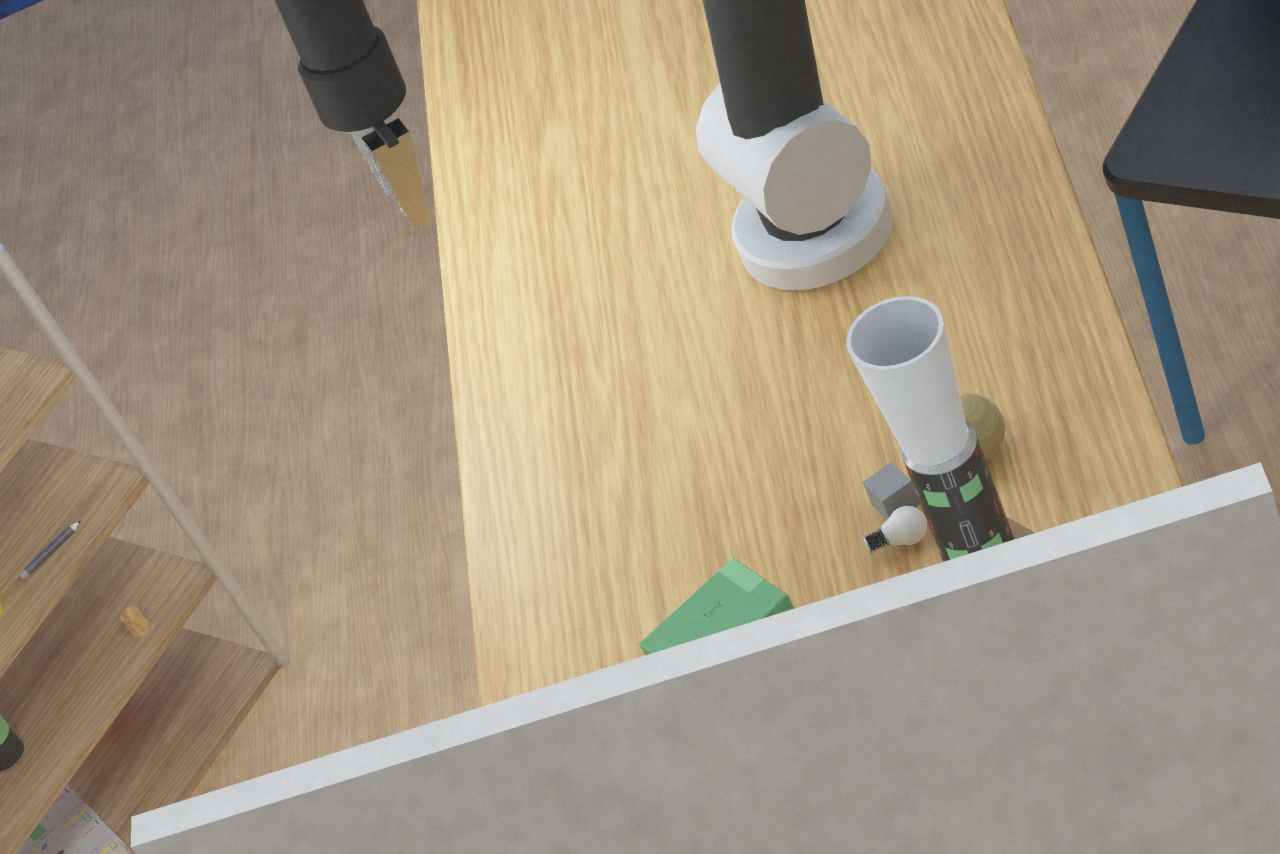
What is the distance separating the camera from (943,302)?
89.36 inches

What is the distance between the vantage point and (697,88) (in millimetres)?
2584

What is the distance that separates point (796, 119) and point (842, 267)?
15.0cm

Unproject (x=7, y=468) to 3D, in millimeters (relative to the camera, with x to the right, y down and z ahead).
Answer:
(-808, 53, 3365)

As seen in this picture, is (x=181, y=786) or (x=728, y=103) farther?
(x=181, y=786)

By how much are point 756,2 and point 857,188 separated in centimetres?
21.5

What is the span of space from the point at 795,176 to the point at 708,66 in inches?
15.11

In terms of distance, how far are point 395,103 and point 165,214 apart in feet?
7.742

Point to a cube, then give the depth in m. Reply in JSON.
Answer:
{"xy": [890, 490], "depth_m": 2.103}

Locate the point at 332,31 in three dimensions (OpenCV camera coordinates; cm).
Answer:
(-23.3, -29.9, 199.2)

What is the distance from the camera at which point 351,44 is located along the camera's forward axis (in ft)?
6.580

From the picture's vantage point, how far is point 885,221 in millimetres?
2335

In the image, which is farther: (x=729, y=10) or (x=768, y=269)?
(x=768, y=269)

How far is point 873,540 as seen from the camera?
6.842 ft

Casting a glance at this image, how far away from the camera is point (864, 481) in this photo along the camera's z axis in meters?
2.119

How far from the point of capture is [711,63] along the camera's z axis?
2.603 m

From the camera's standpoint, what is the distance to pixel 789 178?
224.9 cm

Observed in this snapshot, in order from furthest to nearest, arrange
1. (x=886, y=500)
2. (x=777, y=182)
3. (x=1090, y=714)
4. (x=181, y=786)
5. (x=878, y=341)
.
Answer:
(x=181, y=786) > (x=777, y=182) > (x=886, y=500) > (x=878, y=341) > (x=1090, y=714)
